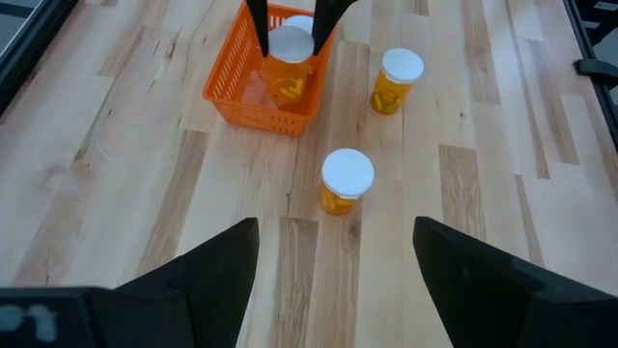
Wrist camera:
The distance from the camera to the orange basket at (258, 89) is 0.381 meters.
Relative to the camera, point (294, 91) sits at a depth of 0.327 meters.
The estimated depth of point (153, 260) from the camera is 0.289 meters.
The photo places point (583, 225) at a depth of 0.343 meters.
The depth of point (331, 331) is 0.277 meters.
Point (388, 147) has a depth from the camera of 0.364 meters.
